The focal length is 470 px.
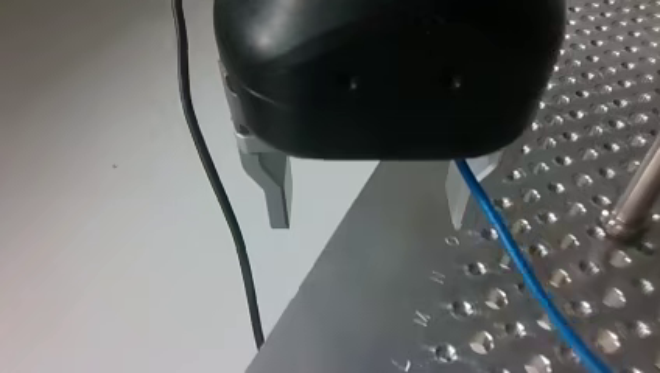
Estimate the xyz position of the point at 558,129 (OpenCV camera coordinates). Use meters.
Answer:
(0.118, -0.038, 0.251)

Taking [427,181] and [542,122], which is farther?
[542,122]

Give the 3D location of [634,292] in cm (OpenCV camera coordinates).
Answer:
(11.7, 3.6, 18.6)

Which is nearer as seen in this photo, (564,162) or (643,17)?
(564,162)

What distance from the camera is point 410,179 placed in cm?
23.3

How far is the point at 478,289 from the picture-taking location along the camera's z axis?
0.190 metres

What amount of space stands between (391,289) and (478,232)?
4.9cm

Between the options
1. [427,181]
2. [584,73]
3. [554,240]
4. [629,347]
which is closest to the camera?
[629,347]

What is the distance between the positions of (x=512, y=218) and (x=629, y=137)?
0.089 meters

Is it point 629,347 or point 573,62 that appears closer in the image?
point 629,347

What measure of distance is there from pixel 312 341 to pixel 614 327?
11.3 cm

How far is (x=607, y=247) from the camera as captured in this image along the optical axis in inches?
7.88

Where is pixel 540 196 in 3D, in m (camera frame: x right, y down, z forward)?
(0.096, -0.002, 0.221)

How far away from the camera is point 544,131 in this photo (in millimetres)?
251

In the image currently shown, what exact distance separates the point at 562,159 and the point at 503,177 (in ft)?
0.112

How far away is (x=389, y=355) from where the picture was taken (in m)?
0.173

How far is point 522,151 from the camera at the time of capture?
0.245 meters

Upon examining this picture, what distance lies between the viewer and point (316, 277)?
19.7cm

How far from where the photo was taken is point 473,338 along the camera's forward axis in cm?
17.7

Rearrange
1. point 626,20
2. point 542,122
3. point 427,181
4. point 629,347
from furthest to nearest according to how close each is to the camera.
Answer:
point 626,20
point 542,122
point 427,181
point 629,347

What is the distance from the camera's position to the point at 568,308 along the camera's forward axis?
0.600ft

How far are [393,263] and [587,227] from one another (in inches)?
3.44
